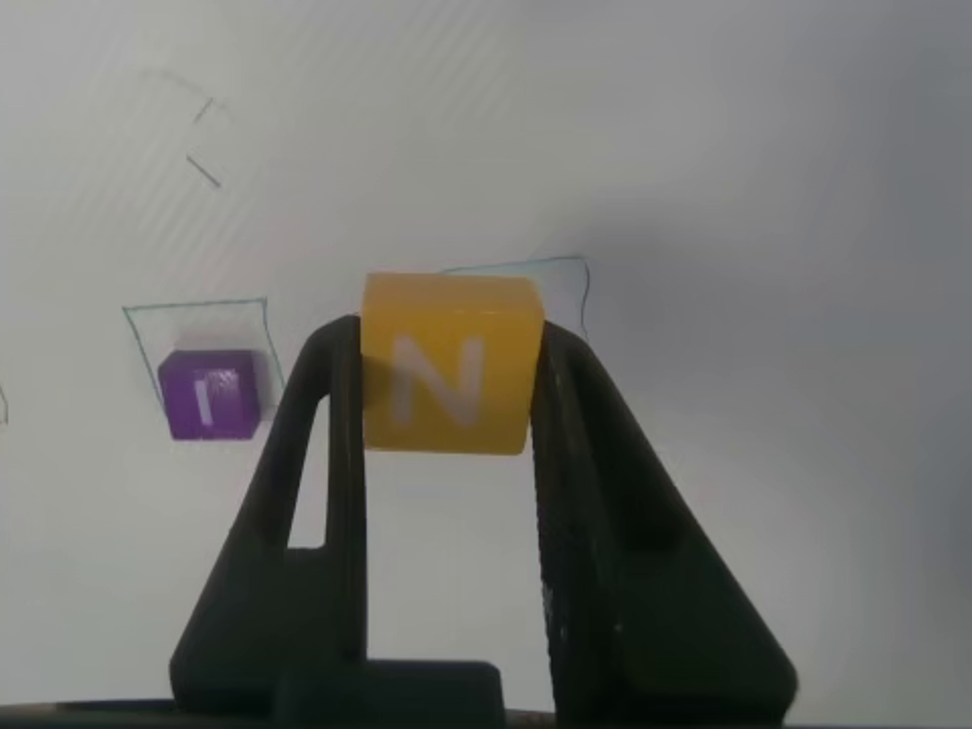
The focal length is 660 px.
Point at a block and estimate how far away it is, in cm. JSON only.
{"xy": [448, 325], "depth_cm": 11.1}
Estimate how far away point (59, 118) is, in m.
0.20
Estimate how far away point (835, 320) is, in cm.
21.5
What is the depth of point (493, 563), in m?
0.27
